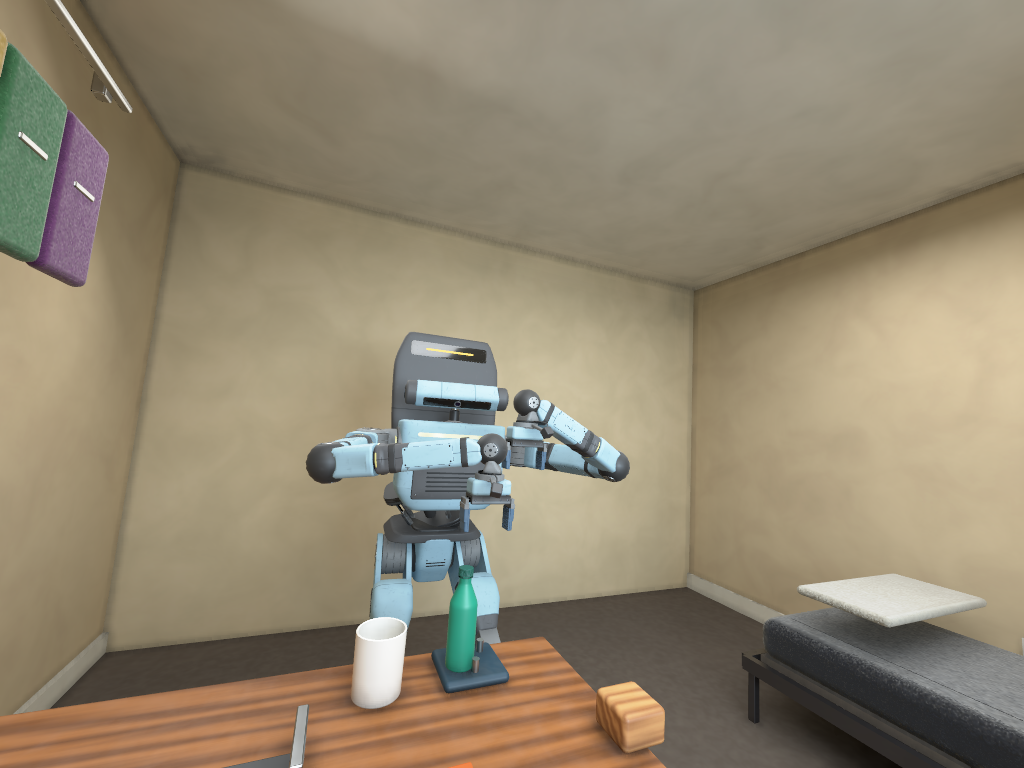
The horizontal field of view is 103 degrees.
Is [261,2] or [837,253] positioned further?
[837,253]

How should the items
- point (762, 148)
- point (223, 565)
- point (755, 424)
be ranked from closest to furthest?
point (762, 148) < point (223, 565) < point (755, 424)

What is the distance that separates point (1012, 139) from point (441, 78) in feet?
8.300

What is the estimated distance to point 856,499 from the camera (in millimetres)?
2539

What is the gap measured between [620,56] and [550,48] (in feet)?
0.876

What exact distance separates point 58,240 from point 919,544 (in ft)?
12.703

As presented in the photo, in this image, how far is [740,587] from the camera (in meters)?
3.180

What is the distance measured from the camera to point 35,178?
1.030 m

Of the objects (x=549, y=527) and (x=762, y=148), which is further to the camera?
(x=549, y=527)

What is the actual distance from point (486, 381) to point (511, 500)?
2.690 ft

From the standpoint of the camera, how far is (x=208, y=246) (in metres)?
2.426

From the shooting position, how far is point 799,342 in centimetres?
295.7

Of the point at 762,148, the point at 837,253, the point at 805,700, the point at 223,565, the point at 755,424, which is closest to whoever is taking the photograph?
the point at 805,700

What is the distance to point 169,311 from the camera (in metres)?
2.330

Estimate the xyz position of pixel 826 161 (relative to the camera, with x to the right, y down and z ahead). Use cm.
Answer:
(156.6, -110.8, 204.5)

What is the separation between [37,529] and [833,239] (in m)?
4.447

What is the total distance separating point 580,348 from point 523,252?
0.893 meters

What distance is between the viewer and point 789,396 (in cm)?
298.3

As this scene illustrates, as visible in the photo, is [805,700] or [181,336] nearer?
[805,700]

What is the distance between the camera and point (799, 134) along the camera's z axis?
1881 mm

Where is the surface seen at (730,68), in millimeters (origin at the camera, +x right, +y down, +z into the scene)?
(836, -1208, 1573)

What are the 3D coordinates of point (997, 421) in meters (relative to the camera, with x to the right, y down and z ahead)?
(2.399, 0.185, 2.030)

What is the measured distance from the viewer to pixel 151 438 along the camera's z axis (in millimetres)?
2255
